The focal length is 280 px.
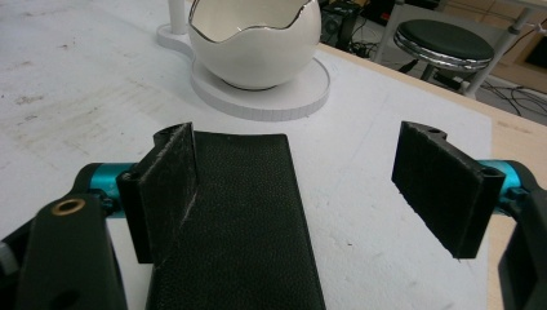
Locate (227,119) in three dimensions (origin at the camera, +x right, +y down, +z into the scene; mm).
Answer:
(-46, -35, 284)

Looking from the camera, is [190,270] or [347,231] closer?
[190,270]

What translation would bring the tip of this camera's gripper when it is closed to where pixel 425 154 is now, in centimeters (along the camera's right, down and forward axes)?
(4.1, -0.7, -2.1)

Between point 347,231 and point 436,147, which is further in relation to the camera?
point 347,231

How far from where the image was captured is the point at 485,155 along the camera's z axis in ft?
0.97

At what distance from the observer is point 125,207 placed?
0.07 meters

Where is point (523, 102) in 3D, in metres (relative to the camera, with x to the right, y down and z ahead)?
(1.641, -0.341, 1.828)

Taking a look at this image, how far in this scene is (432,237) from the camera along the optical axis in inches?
8.36

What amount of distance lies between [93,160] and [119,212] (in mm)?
175

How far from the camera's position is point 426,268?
193 mm

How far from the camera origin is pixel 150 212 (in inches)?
2.92

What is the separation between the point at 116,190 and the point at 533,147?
450 mm

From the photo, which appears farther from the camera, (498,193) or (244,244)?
(244,244)

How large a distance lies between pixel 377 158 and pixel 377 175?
0.02 m

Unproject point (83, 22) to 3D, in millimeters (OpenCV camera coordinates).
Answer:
(-274, -190, 401)

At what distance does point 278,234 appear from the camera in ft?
0.59

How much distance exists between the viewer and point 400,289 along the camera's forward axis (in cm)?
18.0

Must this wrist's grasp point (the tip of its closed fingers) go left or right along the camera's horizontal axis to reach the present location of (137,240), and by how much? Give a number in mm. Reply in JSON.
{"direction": "left", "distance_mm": 45}

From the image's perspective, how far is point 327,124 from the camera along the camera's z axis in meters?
0.30

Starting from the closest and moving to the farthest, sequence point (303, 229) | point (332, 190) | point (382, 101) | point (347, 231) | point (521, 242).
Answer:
point (521, 242) < point (303, 229) < point (347, 231) < point (332, 190) < point (382, 101)

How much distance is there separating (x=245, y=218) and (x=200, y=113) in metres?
0.14

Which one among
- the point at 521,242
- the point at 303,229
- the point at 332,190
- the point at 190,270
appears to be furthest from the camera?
the point at 332,190

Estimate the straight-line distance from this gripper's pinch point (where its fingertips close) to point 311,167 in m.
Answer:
0.14

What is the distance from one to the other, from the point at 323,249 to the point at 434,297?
75mm

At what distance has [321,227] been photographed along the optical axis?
0.677 ft

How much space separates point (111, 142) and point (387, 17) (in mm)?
2872

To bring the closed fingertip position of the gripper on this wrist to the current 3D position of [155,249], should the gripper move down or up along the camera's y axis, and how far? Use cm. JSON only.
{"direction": "down", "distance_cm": 1.9}
